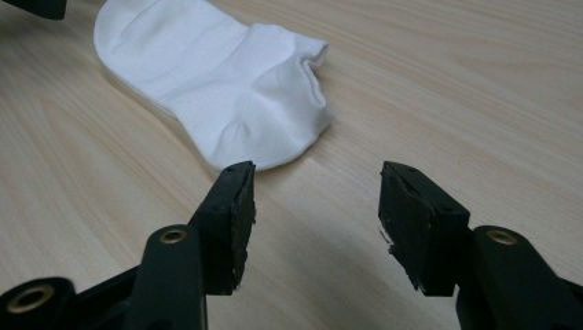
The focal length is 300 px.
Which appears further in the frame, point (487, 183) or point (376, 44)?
point (376, 44)

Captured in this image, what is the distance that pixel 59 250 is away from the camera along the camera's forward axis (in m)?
0.134

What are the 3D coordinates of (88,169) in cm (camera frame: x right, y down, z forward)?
(-10.7, 0.3, 15.7)

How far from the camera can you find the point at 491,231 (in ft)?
0.220

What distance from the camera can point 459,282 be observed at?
6.9 cm

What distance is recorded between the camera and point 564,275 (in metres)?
0.111

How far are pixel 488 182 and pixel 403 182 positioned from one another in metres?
0.076

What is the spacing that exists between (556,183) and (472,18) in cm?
12.3

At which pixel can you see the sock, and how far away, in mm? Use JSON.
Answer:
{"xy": [220, 76], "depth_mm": 174}

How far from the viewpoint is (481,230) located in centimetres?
6.7

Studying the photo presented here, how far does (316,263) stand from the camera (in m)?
0.121

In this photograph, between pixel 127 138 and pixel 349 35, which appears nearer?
pixel 127 138

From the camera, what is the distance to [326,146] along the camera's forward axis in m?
0.151

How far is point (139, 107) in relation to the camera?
178 millimetres

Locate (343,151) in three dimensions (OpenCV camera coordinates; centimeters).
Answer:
(2.6, -0.6, 14.9)

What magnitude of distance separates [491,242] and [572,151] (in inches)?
4.60

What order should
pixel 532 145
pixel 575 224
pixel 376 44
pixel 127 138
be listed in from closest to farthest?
pixel 575 224
pixel 532 145
pixel 127 138
pixel 376 44

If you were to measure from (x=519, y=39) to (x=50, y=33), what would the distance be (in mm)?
331
